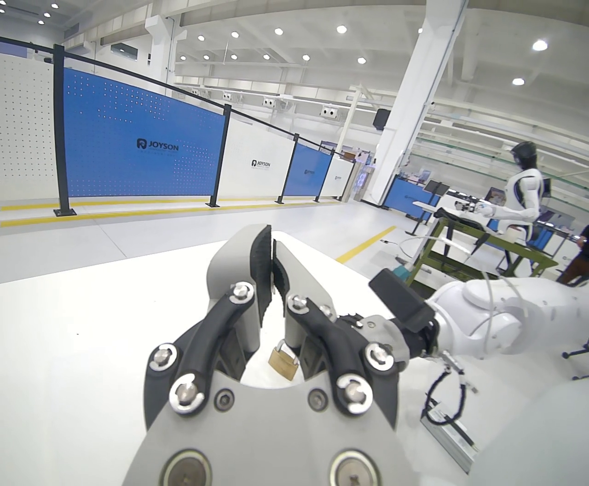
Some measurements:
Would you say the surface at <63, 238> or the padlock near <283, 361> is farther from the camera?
the surface at <63, 238>

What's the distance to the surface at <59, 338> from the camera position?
28.3 centimeters

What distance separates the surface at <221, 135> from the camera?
246.5 centimeters

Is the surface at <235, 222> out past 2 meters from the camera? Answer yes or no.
yes

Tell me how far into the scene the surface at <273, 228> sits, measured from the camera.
260.5 centimeters

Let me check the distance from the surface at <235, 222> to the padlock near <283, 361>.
220.1 centimeters

